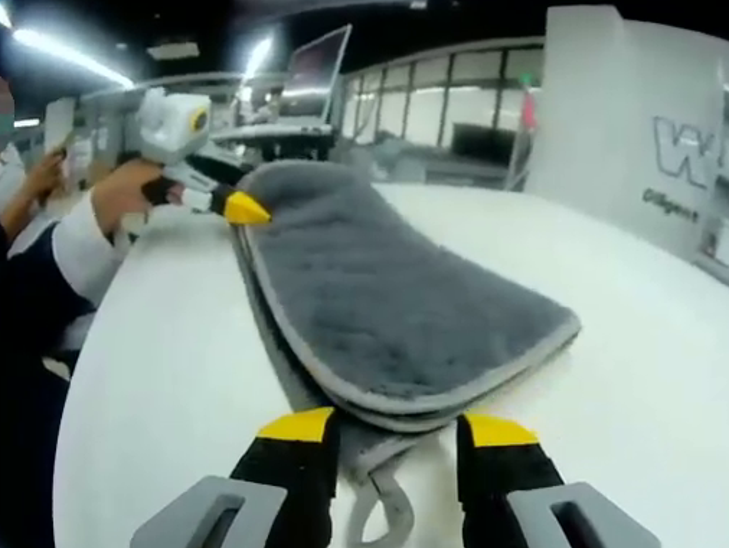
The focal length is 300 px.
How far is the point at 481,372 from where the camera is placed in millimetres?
138

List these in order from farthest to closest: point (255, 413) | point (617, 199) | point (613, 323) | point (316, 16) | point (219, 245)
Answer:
point (316, 16) → point (617, 199) → point (219, 245) → point (613, 323) → point (255, 413)

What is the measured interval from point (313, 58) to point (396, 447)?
81.6 cm

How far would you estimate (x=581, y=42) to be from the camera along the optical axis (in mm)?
1664

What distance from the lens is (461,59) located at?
344.5 cm

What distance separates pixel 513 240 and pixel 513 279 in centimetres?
16.3

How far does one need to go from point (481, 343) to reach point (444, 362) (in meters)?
0.029

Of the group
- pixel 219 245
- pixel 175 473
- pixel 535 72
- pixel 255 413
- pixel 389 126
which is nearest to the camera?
pixel 175 473

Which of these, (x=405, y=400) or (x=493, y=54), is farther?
(x=493, y=54)

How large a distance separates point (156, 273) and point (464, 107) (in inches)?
173.73

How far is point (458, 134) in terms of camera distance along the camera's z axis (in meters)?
3.748

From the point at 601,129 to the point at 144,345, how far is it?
307.9 cm

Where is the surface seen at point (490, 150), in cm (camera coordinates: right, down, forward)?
(152.4, -152.5, 332.5)

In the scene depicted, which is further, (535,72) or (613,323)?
(535,72)

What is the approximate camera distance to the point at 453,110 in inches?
149.89

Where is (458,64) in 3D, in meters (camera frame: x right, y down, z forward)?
(1.287, -3.030, 3.503)

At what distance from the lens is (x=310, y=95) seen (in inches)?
24.85

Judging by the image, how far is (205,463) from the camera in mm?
103

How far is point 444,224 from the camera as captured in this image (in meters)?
0.466

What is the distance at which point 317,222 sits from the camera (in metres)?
0.313

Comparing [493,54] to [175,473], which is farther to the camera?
[493,54]

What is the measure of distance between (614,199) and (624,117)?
0.770 meters

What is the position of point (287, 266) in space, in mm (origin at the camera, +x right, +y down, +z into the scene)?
(-60, -6, 232)
